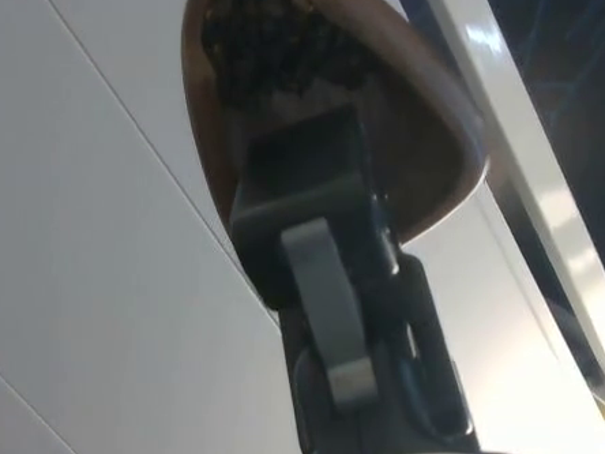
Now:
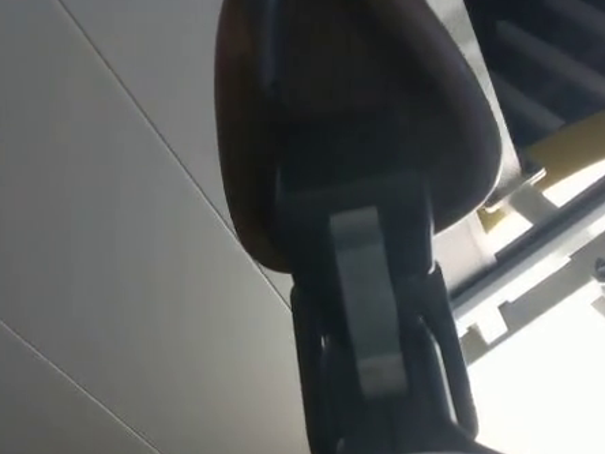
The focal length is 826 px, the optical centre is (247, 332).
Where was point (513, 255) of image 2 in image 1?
out of view
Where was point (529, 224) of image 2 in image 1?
out of view
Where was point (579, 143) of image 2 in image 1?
out of view
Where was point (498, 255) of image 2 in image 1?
out of view
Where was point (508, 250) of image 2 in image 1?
out of view
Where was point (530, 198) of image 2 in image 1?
out of view
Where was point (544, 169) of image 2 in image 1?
out of view
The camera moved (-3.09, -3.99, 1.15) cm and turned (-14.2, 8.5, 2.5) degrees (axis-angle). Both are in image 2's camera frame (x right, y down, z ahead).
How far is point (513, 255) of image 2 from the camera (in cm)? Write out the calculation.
Match in image 1: out of view, so can't triangulate
Depth by eye ~ 147.3 cm
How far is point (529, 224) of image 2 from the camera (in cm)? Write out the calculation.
Match in image 1: out of view, so can't triangulate
Depth by eye ~ 154.1 cm
